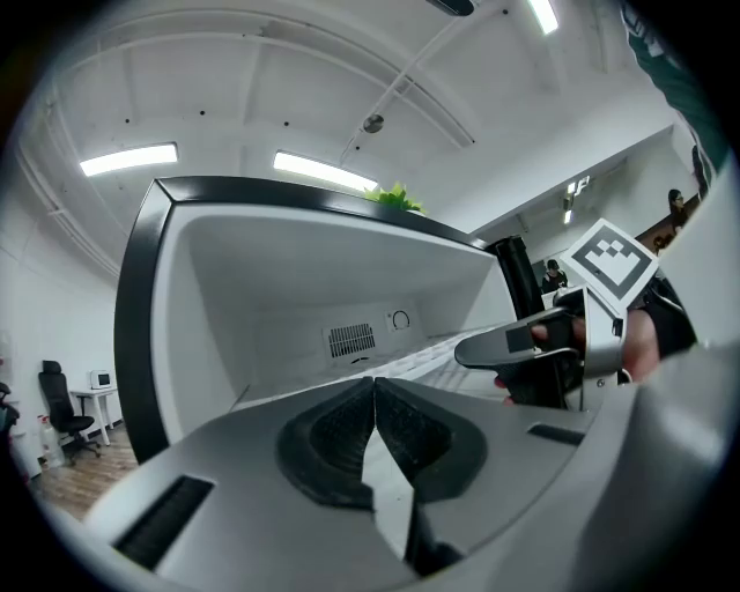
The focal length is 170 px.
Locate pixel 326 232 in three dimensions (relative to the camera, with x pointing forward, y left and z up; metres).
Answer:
(0.106, 0.028, 0.038)

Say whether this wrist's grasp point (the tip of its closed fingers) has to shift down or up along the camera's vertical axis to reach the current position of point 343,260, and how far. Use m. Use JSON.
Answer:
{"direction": "up", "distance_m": 0.081}

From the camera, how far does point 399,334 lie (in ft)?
1.176

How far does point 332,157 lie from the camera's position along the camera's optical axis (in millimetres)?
2181

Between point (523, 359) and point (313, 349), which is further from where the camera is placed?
point (313, 349)

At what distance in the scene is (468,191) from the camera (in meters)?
2.170

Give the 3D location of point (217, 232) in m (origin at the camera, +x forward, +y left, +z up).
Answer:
(0.072, 0.080, 0.032)

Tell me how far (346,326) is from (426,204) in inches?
123.52

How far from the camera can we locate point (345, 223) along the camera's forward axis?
0.105 meters

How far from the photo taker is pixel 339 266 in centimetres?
15.5

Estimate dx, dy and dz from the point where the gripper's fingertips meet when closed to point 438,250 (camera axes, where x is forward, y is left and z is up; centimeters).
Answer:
(6.2, -6.3, 9.8)

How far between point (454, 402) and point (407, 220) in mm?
133

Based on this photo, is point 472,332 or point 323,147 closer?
point 472,332

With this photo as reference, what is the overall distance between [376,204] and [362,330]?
23.9 centimetres

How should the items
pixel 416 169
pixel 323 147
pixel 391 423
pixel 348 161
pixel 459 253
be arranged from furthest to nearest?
pixel 416 169
pixel 348 161
pixel 323 147
pixel 459 253
pixel 391 423

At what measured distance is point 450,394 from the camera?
7.5cm

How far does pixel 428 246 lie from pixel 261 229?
13.7cm

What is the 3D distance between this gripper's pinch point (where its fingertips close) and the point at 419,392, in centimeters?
3.4

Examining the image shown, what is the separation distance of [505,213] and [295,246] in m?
2.695

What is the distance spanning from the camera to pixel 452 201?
240.3cm

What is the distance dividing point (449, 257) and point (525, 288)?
0.540 ft

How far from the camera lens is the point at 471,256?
0.210m

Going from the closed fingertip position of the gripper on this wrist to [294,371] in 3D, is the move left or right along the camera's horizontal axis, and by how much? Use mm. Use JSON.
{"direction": "left", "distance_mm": 122}

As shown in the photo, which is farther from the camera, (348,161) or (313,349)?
(348,161)

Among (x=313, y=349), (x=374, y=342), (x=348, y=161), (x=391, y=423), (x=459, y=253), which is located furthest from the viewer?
(x=348, y=161)

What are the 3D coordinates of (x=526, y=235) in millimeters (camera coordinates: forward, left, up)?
(3690, -4254, 1577)

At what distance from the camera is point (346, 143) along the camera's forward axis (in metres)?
2.001
